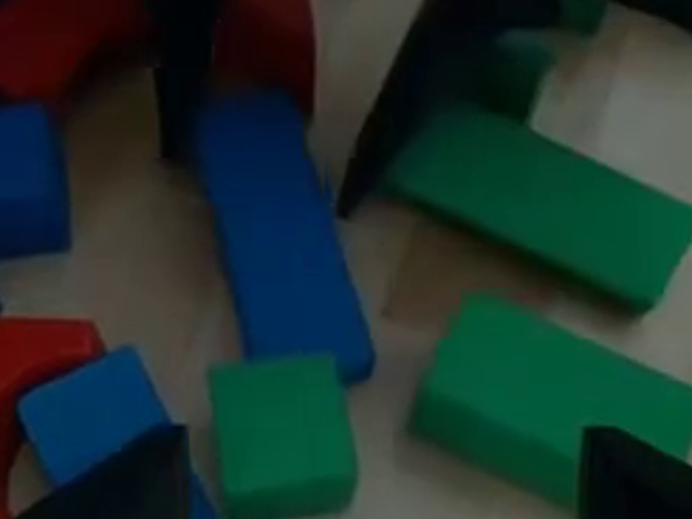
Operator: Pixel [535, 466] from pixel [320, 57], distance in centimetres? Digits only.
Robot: 14.9
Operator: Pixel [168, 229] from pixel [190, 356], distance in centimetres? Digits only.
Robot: 4.1
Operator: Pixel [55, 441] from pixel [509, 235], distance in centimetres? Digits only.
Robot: 12.7
